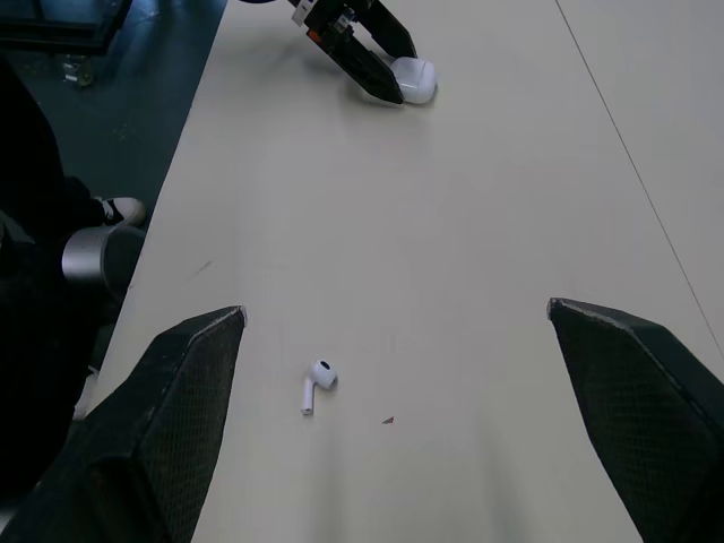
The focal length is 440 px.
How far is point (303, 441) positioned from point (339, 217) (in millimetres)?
154

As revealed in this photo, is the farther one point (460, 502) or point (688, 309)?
point (688, 309)

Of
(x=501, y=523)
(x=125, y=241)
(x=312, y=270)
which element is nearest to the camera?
(x=501, y=523)

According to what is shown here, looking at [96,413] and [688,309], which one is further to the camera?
[688,309]

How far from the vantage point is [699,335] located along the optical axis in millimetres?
288

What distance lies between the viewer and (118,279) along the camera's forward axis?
0.387 m

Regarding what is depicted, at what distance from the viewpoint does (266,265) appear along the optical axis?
0.289 meters

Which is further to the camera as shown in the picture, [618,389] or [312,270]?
[312,270]

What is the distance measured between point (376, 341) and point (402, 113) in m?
0.216

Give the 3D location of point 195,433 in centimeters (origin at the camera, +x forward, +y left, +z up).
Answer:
(7.2, 2.8, -2.6)

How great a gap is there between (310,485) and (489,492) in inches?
3.55

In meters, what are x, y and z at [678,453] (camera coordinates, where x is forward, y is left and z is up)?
(0.063, -0.045, -0.026)

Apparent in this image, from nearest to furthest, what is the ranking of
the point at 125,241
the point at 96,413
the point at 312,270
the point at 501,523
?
the point at 96,413, the point at 501,523, the point at 312,270, the point at 125,241

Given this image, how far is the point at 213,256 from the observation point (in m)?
0.291

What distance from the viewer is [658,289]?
30.6cm

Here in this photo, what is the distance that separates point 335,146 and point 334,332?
16.4 centimetres

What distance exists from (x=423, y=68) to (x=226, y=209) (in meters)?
0.215

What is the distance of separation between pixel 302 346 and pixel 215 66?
28.7cm

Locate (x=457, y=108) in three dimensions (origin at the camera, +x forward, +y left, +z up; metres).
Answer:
(0.392, -0.083, 0.147)

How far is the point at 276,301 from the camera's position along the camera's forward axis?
0.275 m

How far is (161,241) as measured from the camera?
0.969ft

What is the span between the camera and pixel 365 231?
1.021ft

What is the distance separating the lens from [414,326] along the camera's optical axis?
27.3cm
